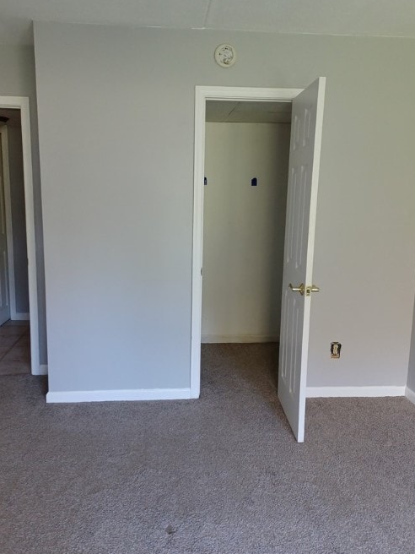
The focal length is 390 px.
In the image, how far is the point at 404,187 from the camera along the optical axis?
279 centimetres

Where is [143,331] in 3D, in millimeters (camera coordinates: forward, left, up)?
(2833, 458, -389)

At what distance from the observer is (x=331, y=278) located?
2873mm

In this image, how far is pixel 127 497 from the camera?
198 cm

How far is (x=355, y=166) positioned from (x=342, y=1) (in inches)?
39.7

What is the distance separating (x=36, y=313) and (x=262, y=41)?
2584mm

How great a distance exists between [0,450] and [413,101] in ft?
11.3

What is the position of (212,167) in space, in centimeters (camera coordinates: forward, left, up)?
(386, -4, 108)

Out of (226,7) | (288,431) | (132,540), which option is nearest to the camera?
(132,540)

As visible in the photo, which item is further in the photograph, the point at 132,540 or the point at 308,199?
the point at 308,199

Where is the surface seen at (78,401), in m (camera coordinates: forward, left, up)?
(2.88, 0.94, -0.90)

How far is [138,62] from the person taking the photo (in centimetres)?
249

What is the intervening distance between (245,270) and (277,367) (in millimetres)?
1054

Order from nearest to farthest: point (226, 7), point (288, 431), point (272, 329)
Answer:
point (226, 7), point (288, 431), point (272, 329)

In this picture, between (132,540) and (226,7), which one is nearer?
(132,540)

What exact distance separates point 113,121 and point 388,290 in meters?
2.28

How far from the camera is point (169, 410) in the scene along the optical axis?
9.18 feet

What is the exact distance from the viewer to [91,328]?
110 inches

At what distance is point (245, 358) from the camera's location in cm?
374

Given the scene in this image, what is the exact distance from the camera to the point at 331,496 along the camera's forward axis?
2.02 m

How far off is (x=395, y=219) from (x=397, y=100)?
2.64 feet

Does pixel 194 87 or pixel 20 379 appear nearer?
pixel 194 87

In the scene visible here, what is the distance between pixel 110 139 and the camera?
2.57 metres
